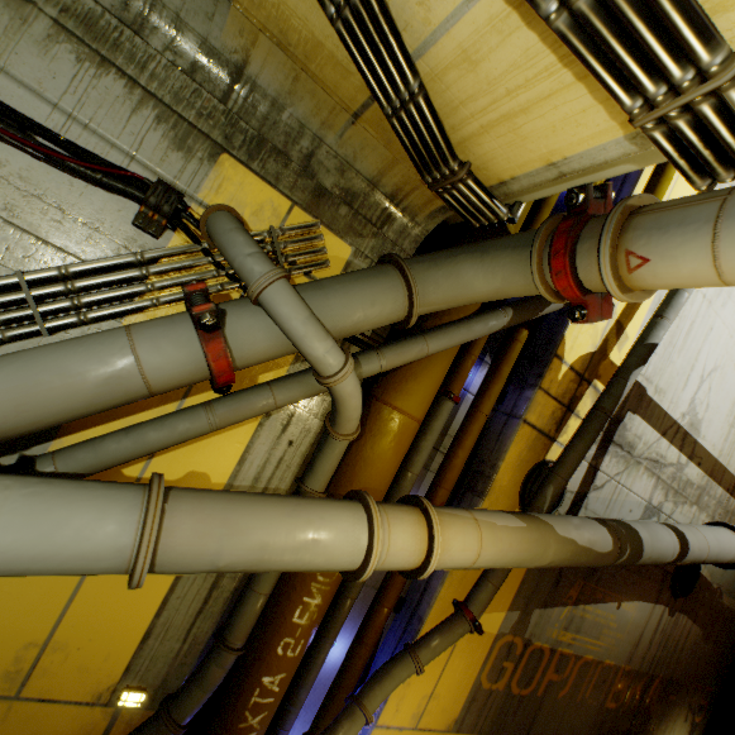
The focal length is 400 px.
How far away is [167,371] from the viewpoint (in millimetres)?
2562

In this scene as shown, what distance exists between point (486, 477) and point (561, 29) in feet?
14.4

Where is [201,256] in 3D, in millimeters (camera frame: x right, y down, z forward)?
(-1298, -867, 3167)

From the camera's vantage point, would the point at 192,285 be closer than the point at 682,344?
Yes

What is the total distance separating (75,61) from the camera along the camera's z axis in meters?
2.74

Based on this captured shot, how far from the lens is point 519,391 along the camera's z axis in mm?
5329

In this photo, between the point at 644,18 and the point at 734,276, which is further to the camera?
the point at 734,276

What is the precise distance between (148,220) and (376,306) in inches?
70.8

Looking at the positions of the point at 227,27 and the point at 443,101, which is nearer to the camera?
the point at 443,101

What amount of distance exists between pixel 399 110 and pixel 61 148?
228cm

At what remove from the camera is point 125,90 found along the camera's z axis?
2.88m

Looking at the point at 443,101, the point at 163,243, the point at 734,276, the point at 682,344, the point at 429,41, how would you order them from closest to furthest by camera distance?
the point at 734,276 < the point at 429,41 < the point at 443,101 < the point at 163,243 < the point at 682,344

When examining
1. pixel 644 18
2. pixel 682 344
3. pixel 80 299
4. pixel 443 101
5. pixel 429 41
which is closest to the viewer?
pixel 644 18

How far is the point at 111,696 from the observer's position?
3.33 metres

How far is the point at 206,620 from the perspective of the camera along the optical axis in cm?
361

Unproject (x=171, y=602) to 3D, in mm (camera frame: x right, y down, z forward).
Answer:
(-1708, 2051, 3456)

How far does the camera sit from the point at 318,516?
272 centimetres

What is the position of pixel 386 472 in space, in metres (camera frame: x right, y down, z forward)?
(0.18, 1.04, 3.98)

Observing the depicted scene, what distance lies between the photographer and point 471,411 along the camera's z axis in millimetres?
4880

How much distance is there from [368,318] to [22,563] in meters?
2.49

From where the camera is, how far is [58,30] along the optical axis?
268cm

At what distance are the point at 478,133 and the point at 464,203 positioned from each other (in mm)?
645

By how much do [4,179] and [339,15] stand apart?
7.77 feet
